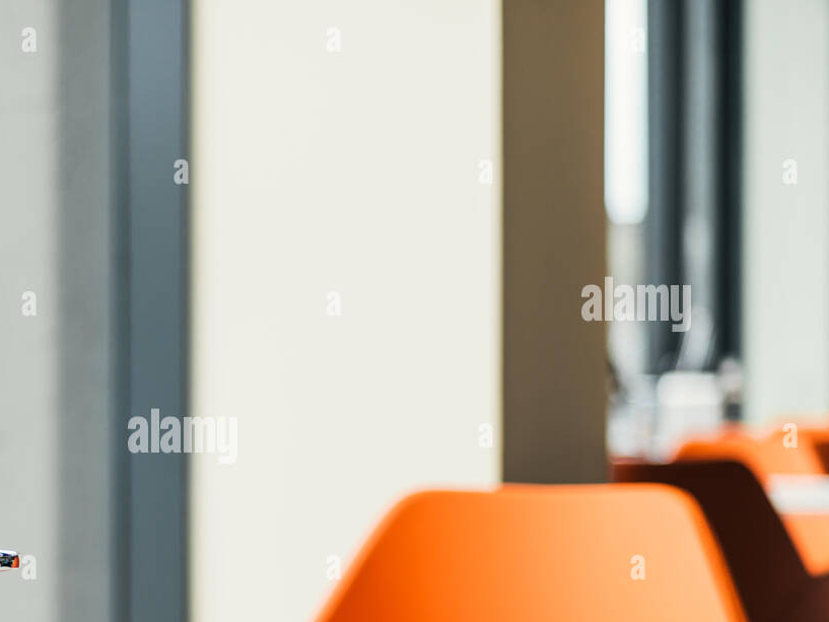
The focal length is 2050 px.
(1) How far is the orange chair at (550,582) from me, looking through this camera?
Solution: 6.6 ft
